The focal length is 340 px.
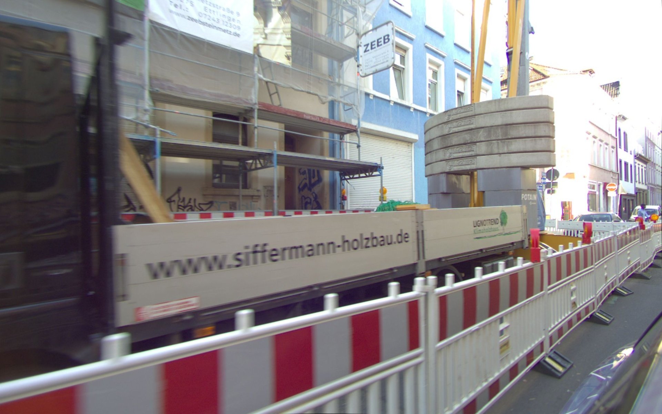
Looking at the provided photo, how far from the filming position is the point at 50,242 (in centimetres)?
173

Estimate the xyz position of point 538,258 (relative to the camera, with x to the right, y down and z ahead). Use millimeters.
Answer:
(4495, 1134, 7256)

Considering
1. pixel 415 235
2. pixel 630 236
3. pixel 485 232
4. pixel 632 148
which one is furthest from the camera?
pixel 632 148

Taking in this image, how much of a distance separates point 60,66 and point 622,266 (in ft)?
28.1

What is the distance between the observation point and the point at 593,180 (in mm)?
28323

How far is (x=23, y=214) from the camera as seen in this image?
5.79ft

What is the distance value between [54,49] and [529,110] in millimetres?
7835

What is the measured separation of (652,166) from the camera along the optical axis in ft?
165

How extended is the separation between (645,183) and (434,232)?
58.9 meters

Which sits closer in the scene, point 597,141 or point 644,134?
point 597,141

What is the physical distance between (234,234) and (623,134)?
47649mm

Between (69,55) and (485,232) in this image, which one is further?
(485,232)

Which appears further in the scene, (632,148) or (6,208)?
(632,148)

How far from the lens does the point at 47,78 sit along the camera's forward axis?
6.06 ft

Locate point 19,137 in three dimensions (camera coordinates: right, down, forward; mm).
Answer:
(-1541, -315, 1717)

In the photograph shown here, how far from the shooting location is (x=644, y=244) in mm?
7736

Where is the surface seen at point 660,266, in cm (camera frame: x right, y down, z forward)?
(835, 153, 857)

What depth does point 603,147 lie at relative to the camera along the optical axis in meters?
31.1

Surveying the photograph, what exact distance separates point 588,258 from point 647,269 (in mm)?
5378

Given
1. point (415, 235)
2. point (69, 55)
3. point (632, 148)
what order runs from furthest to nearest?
point (632, 148) → point (415, 235) → point (69, 55)

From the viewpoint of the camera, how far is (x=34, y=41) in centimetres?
175

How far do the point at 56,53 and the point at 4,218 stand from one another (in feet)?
3.01

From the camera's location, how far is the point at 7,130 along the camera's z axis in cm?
171
